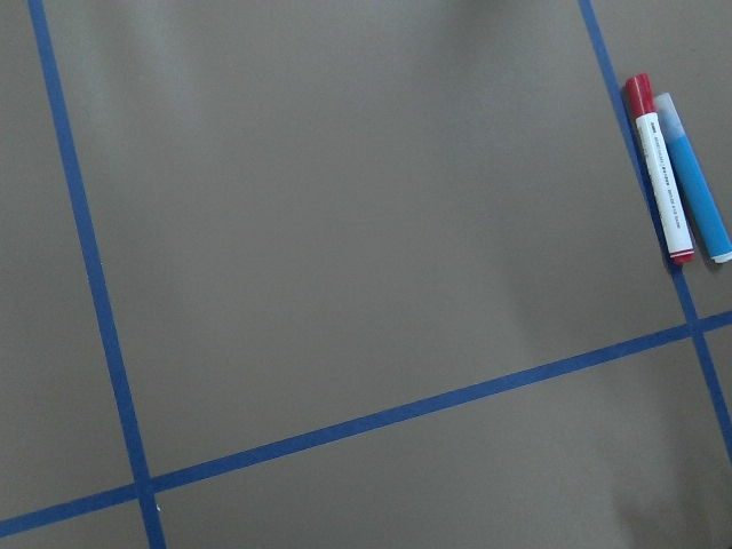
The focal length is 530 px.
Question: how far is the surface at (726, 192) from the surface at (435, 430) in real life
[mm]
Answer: about 289 millimetres

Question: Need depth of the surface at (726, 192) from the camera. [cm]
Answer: about 40.6 centimetres

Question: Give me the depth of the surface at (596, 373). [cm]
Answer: about 38.0 centimetres

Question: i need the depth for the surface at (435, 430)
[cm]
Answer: about 36.4 centimetres

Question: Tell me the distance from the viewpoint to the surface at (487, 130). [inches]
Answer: about 15.5 inches

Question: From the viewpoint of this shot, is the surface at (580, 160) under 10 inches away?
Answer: nope

